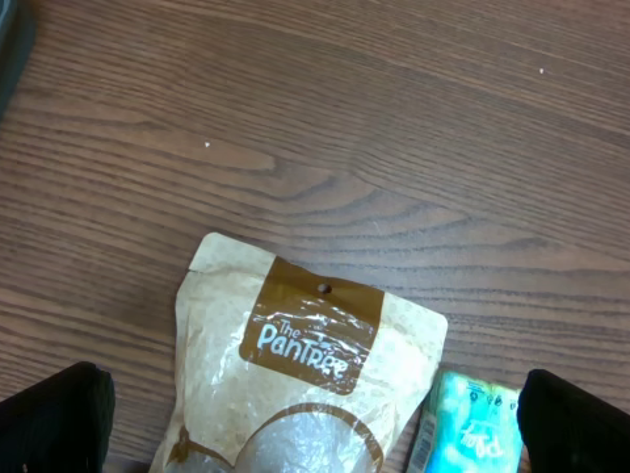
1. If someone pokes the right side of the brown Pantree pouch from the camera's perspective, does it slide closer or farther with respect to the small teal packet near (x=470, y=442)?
farther
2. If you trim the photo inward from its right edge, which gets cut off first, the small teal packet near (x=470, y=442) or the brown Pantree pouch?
the small teal packet
